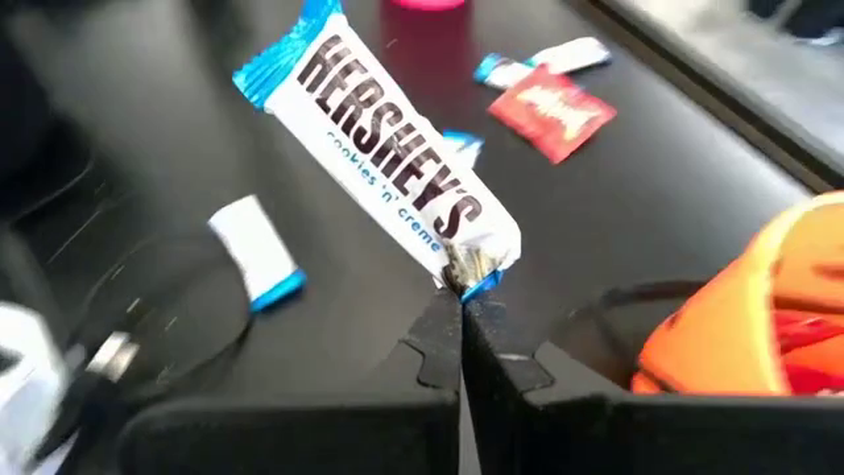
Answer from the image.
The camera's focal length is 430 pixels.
If the aim is to nudge the red packet at pixel (x=546, y=107) so it ends up further from the slim candy bar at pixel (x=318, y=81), should the gripper contact the red packet at pixel (x=546, y=107) on its right or left side from the camera's perspective?
Left.

Assuming the lens faces north, is the slim candy bar west or east of the red packet at pixel (x=546, y=107)?
West.

To focus on the red packet at pixel (x=546, y=107) instead of the slim candy bar, should a photographer set the lens farther or nearer?
Farther.

Moving straight at a fixed speed, which of the red packet at pixel (x=546, y=107) or the slim candy bar would take the camera fewer seconds to touch?
The slim candy bar.

